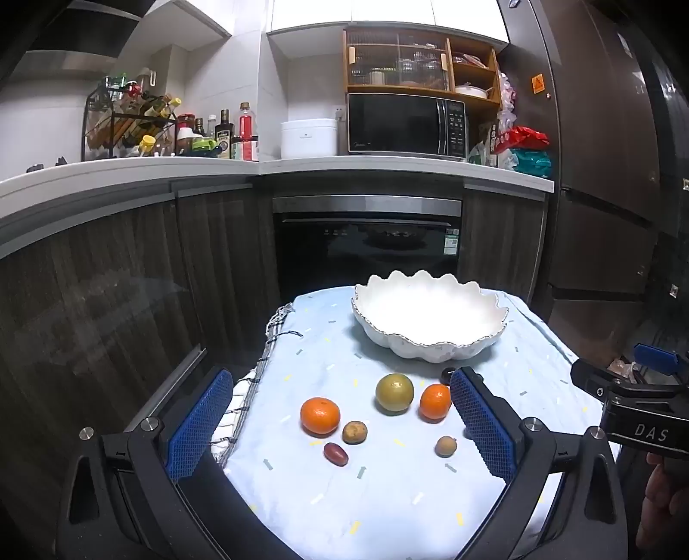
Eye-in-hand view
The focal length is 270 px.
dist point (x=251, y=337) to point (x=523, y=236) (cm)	93
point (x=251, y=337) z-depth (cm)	77
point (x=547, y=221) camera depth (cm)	66
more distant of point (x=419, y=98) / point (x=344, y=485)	point (x=419, y=98)
